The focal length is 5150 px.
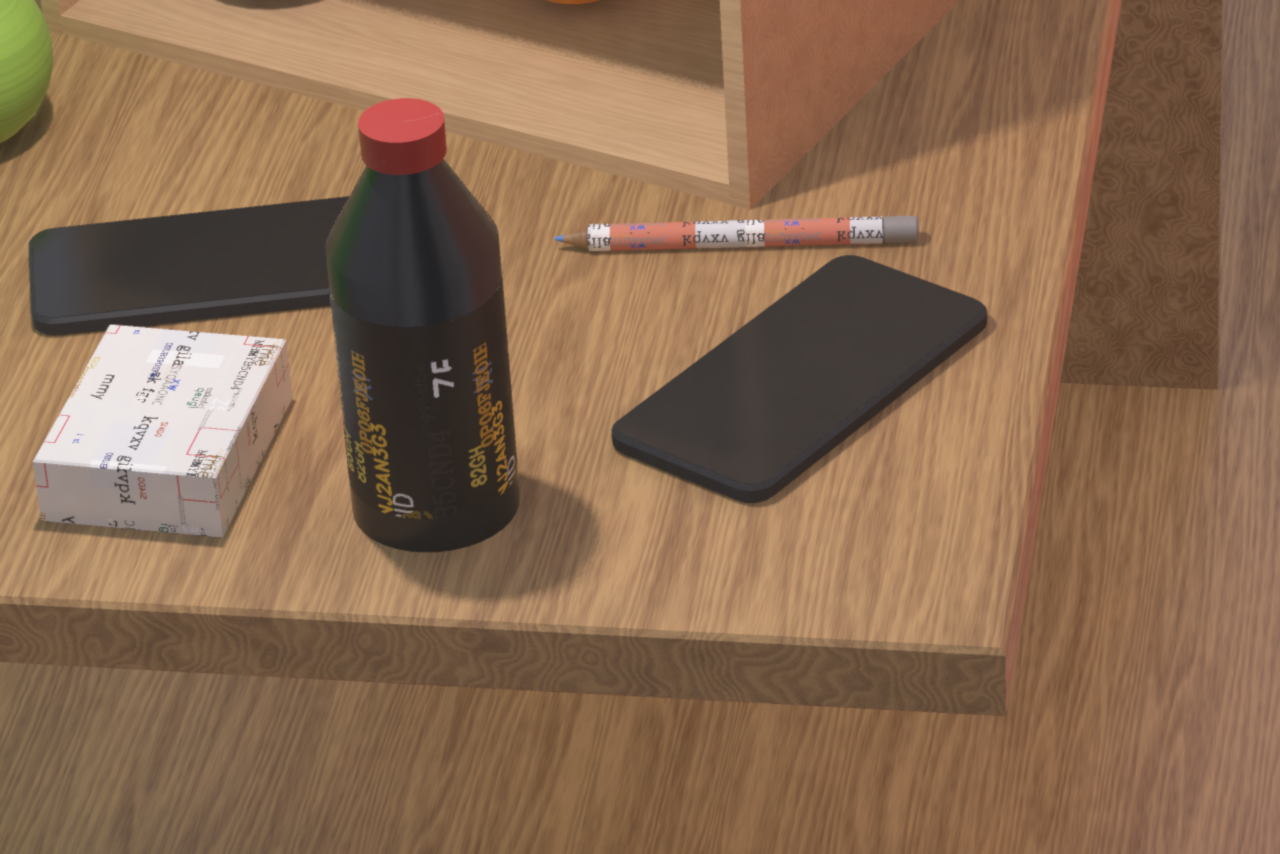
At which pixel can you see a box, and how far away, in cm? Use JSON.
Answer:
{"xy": [163, 431], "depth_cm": 187.5}

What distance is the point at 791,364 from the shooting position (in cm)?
192.5

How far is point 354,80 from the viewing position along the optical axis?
2.12m

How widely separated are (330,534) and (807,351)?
0.654 ft

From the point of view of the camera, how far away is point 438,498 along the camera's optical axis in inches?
72.37

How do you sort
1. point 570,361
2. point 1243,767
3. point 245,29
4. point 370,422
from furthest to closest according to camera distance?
point 1243,767
point 245,29
point 570,361
point 370,422

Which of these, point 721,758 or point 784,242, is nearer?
point 784,242

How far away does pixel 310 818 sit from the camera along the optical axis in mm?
2717

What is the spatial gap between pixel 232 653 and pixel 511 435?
12.7 cm

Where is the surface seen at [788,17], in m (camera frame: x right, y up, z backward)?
(0.058, 0.161, -2.020)

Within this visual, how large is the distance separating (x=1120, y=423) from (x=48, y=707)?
0.64 metres

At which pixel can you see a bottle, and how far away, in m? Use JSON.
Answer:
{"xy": [421, 342], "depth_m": 1.801}

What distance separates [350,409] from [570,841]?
0.89 m

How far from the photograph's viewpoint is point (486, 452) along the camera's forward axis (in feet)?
6.03

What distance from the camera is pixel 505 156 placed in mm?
2076

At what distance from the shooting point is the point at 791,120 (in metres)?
2.05

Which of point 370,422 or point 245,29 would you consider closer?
point 370,422

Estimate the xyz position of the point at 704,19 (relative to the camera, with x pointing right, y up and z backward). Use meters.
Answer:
(0.027, 0.169, -2.141)

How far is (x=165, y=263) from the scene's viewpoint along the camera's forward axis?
2.01m
